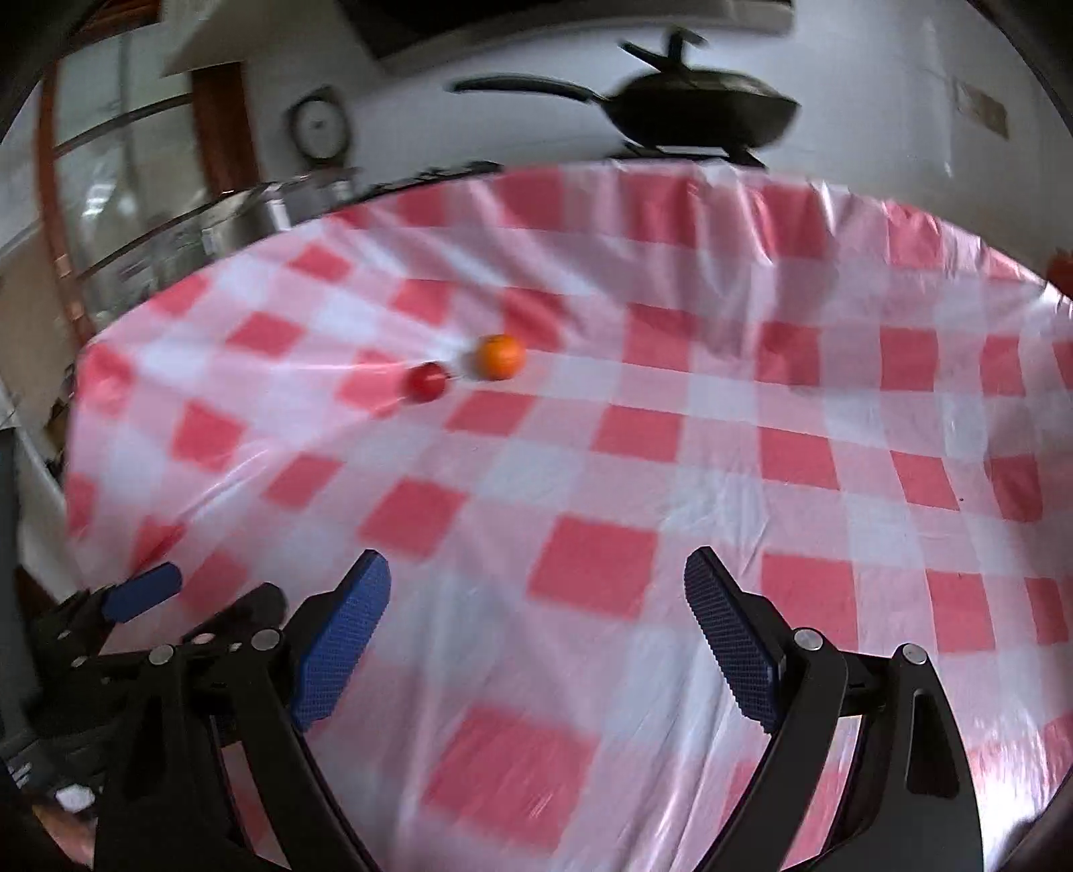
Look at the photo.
Camera distance of the cloth at pixel (671, 470)?
(1) 11.4 cm
(2) 5.3 cm
(3) 24.7 cm
(4) 53.5 cm
(3)
Depth to the tomato at pixel (426, 381), please.
(1) 69.9 cm
(2) 33.0 cm
(3) 15.6 cm
(2)
How far away from the viewer does the orange at pixel (500, 357) sit?
(1) 16.8 cm
(2) 33.9 cm
(2)
how far away is the orange at pixel (500, 357) from the cloth at pixel (671, 470)
(1) 17.1 cm
(2) 27.4 cm
(3) 10.6 cm
(1)
Tell me which of the round dial at pixel (322, 128) and the pan at pixel (698, 111) sits nearer to the lens.
(1) the pan
(2) the round dial
(1)
